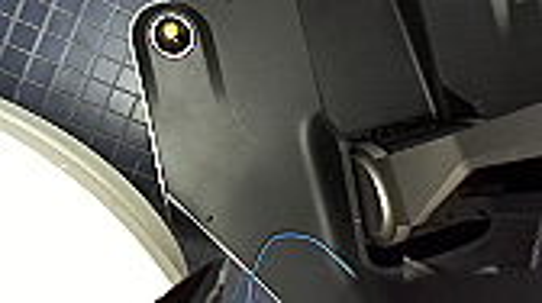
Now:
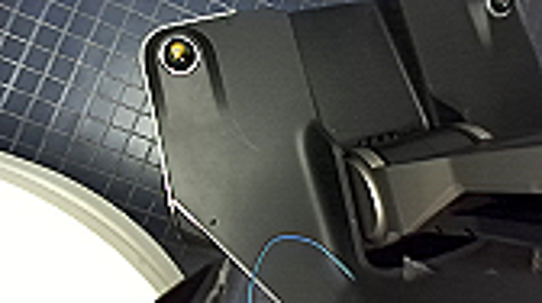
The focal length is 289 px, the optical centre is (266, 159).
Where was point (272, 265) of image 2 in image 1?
[272, 264]
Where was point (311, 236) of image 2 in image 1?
[311, 233]
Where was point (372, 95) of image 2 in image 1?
[380, 83]
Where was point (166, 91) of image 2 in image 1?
[158, 76]
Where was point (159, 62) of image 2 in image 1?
[150, 42]
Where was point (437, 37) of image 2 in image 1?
[452, 21]
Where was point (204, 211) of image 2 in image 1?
[201, 207]
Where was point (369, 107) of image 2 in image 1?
[376, 97]
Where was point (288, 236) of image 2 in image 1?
[289, 233]
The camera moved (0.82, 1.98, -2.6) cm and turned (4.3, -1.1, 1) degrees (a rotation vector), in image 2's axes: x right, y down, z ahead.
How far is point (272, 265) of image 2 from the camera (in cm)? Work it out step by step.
In image 1: (272, 264)
Lens distortion: small
With the camera's turn undone = (272, 264) rotated by (-4.3, 1.1, -1) degrees = (280, 289)
Parallax in y = 289 - 265 = 24 px
Pixels from centre = 289 - 159 = 130 px
Depth = (focal length · move down - pixels from centre · move ahead) / parallax = (289 · 1.98 - 130 · (-2.6)) / 24 = (572.22 - (-338)) / 24 = 910.22 / 24 = 37.9 cm
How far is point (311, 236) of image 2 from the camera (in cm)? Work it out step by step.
In image 1: (311, 233)
Lens distortion: small
With the camera's turn undone = (311, 233) rotated by (-4.3, 1.1, -1) degrees = (319, 256)
Parallax in y = 256 - 236 = 20 px
Pixels from centre = 256 - 159 = 97 px
Depth = (focal length · move down - pixels from centre · move ahead) / parallax = (289 · 1.98 - 97 · (-2.6)) / 20 = (572.22 - (-252.2)) / 20 = 824.42 / 20 = 41.2 cm
